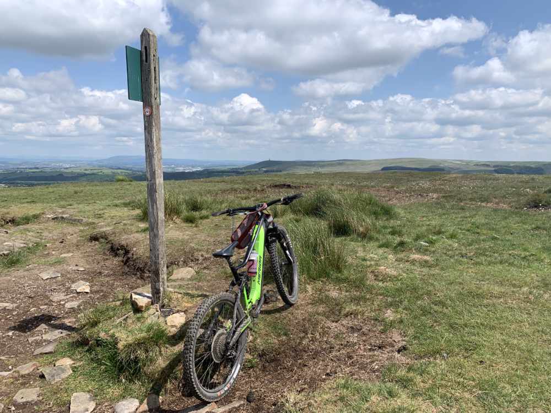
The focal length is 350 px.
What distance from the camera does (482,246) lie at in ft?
29.6

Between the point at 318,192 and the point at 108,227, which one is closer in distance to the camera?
the point at 108,227

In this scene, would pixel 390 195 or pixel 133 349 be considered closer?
pixel 133 349

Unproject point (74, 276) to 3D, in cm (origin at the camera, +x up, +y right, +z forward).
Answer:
(-149, -430, 739)

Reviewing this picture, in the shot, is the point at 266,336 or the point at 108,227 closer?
the point at 266,336

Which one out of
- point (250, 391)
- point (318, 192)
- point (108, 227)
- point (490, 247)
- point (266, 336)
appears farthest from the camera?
point (318, 192)

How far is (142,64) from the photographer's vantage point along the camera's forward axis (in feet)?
15.1

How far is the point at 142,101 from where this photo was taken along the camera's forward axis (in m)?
4.65

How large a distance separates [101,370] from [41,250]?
21.1 ft

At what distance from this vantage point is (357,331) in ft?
15.3

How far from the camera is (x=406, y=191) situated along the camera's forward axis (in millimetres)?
26422

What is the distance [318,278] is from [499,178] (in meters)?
39.9

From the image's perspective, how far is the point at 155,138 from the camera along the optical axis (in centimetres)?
471

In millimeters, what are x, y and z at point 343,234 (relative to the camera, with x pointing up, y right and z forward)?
(-817, 1997, 10156)

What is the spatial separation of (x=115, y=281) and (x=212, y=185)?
85.8 feet

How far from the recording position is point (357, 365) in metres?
3.96

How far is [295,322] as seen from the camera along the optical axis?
4.86 metres

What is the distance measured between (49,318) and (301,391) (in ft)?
14.4

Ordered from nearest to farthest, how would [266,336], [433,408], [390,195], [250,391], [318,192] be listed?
[433,408], [250,391], [266,336], [318,192], [390,195]

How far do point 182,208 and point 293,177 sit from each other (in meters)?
33.6

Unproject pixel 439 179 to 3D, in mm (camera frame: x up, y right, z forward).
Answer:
(3115, 18723, 39531)

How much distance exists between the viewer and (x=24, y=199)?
20.1 meters

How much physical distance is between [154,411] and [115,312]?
189 cm
